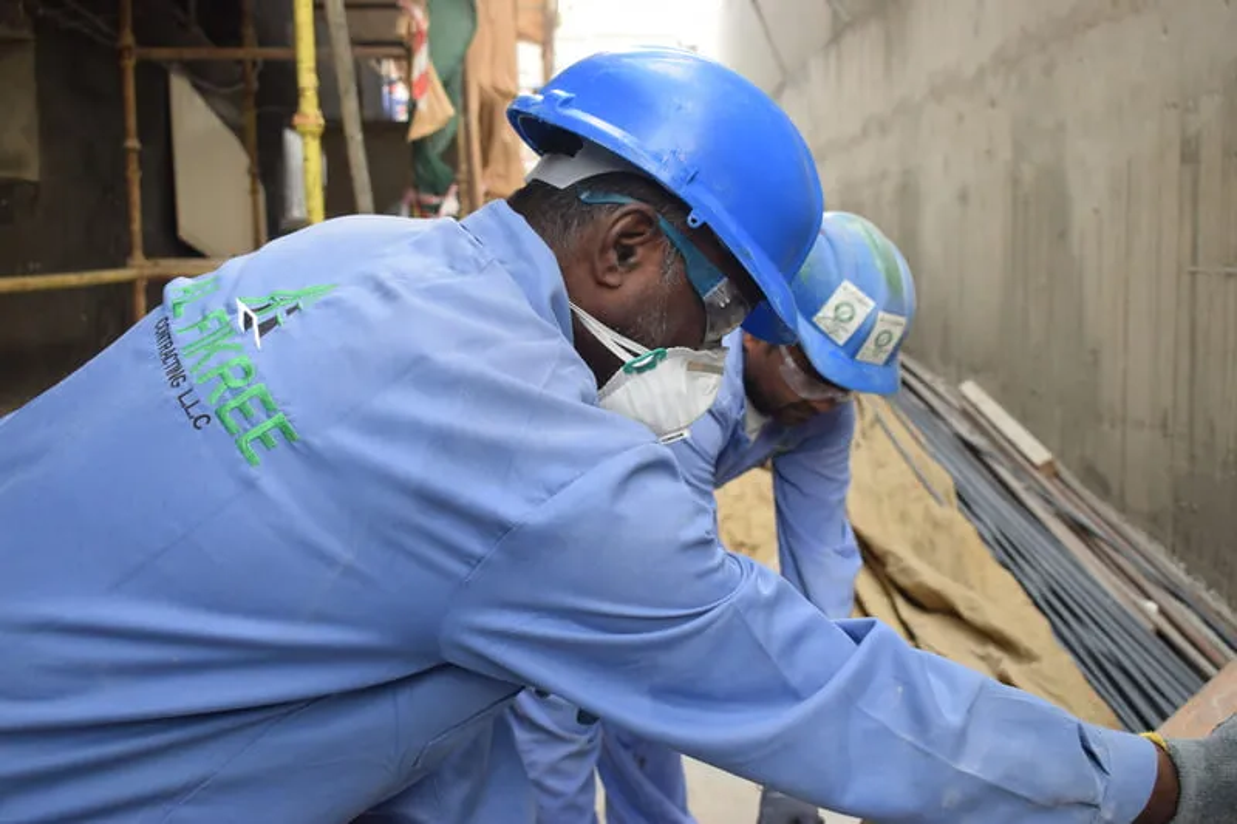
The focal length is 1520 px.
When the wooden plank at (1010, 429) and the blue hard hat at (693, 150) are compared by camera distance, the farther is the wooden plank.
Between the shirt sleeve at (818, 515) and the white dust mask, the one closer to the camera is the white dust mask.
From the viewpoint of this photo, the safety glasses at (698, 275) is 1.24 m away.
